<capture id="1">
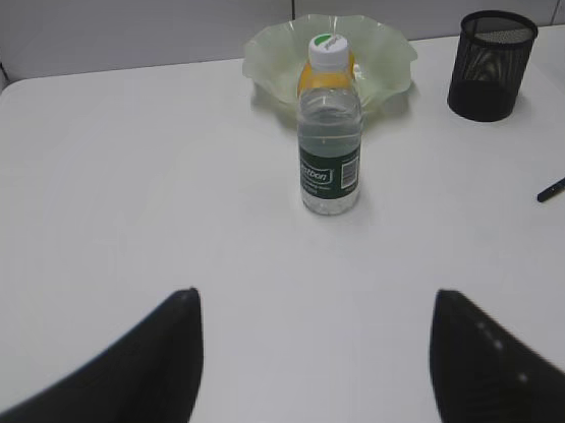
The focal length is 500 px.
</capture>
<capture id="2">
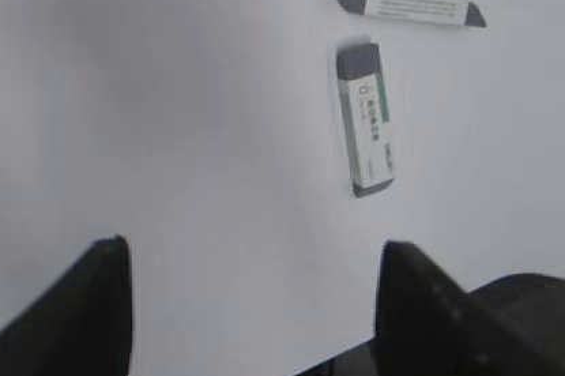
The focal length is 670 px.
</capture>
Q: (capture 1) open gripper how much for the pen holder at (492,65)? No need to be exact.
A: 0.08 m
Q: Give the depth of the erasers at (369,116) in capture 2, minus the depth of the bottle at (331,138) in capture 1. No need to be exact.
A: -0.17 m
